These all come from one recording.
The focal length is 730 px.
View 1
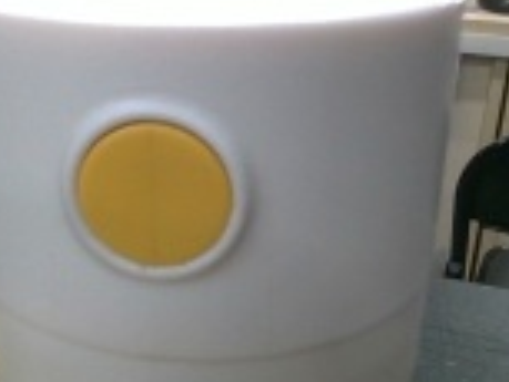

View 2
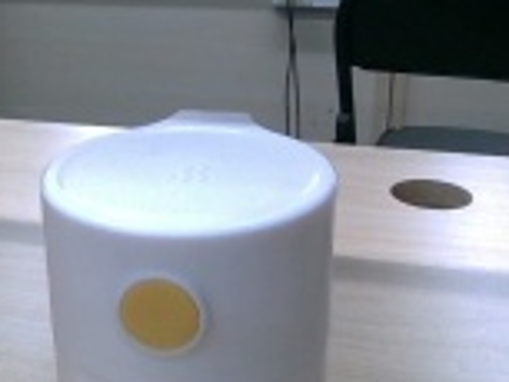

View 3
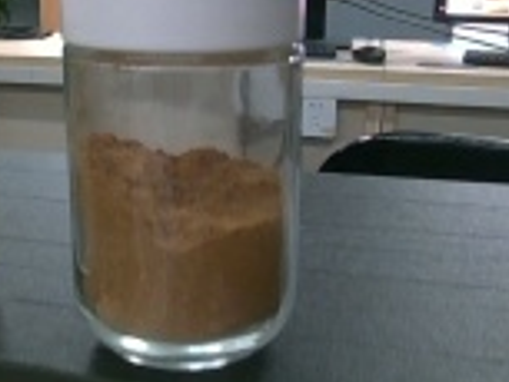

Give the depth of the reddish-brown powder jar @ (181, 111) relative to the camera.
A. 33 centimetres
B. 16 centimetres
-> B.
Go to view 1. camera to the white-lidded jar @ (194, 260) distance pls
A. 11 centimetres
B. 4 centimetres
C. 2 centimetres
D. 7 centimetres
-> D.
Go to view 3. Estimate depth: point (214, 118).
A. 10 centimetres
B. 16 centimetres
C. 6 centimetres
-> B.
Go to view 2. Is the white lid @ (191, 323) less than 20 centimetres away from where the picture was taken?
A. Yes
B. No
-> A.
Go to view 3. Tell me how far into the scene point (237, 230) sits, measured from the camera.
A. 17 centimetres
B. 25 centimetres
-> A.
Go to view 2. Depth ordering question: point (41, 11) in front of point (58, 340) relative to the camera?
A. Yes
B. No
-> B.
